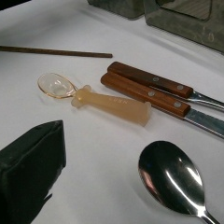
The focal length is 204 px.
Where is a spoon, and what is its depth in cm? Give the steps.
Position in the image: (172, 179)
Edge pixels: (161, 203), (198, 171)
Size in the image = √((198 - 161)² + (203 - 171)²) = 49 px
Actual size ≈ 3.1 cm
Distance = focal length · actual size / size in the image = 204 · 3.1 / 49 = 12.9 cm
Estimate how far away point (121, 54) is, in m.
0.254
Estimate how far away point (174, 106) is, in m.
0.172
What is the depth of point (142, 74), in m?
0.204
